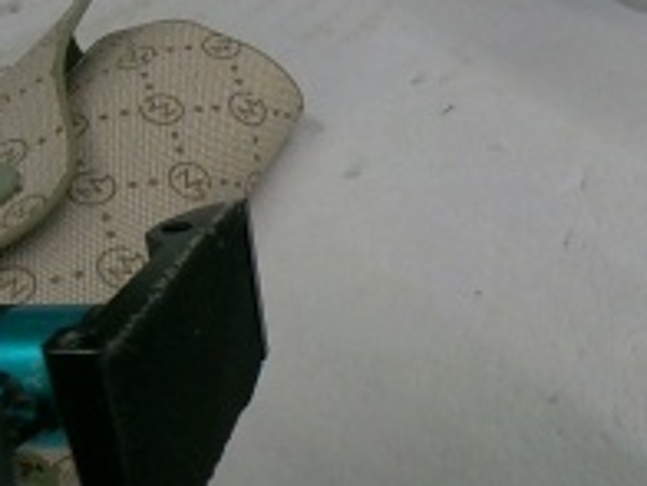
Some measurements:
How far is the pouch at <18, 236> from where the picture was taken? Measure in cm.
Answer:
13.5 centimeters
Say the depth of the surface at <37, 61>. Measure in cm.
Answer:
16.7 centimeters
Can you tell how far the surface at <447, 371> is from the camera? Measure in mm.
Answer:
141 millimeters
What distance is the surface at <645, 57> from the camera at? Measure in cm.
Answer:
19.5 centimeters
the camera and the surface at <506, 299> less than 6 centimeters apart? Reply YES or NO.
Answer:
NO
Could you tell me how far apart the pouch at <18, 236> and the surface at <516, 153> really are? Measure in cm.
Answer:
11.0 centimeters
